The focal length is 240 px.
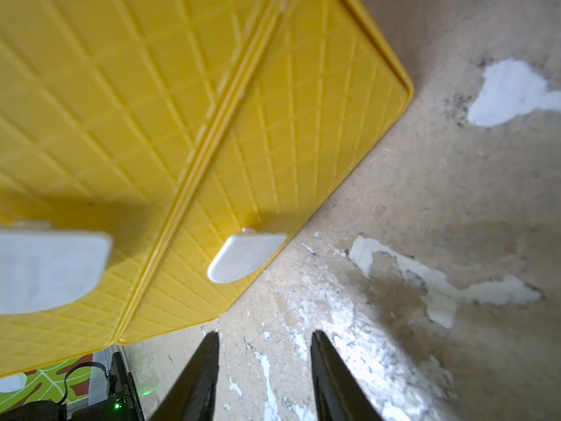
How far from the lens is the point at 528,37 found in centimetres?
8.3

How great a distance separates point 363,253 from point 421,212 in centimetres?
3.0

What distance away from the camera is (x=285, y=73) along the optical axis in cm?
6.4

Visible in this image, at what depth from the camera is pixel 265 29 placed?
0.177 ft

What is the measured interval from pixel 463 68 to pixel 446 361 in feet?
0.335

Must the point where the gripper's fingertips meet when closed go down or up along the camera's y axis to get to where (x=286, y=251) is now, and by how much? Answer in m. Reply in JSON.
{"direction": "up", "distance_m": 0.027}

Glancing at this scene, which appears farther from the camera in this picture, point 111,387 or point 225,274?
point 111,387

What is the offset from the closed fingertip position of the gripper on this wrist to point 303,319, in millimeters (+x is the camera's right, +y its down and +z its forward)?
(19, 8, 41)

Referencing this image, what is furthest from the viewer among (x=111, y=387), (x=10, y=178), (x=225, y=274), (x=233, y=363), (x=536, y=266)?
(x=111, y=387)

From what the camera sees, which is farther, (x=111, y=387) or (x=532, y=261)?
(x=111, y=387)

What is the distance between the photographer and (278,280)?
15.2 cm

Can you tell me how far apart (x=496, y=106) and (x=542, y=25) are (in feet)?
0.077

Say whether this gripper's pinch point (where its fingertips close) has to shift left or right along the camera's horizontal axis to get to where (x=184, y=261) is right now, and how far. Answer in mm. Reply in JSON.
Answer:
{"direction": "left", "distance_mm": 37}

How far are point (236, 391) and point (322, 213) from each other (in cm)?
14.1

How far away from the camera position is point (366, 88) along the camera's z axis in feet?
0.274

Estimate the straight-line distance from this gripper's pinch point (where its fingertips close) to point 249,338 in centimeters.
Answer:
8.1

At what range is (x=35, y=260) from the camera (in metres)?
0.056

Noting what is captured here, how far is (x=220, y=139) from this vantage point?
0.069 m

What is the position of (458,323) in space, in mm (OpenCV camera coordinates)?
(64, 38, 90)

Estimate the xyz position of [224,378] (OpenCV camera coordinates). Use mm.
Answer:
(-45, 124, 185)

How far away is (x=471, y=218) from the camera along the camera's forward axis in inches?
3.53

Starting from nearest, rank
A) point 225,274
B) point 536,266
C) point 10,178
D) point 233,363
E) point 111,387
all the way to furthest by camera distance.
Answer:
1. point 10,178
2. point 536,266
3. point 225,274
4. point 233,363
5. point 111,387

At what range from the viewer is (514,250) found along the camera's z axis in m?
0.082

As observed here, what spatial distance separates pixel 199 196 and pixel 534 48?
11.8 cm

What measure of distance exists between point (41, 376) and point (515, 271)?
2.673 ft

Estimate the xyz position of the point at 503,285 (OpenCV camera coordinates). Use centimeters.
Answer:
(7.2, 2.3, 8.3)

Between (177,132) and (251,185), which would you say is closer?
(177,132)
